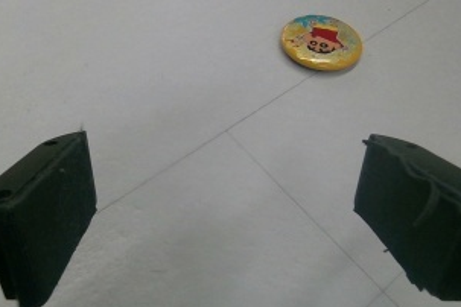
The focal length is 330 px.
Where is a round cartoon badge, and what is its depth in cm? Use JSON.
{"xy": [321, 41], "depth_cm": 17.4}
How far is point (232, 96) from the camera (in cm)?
16.5
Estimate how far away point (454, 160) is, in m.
0.148
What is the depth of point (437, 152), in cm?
15.0
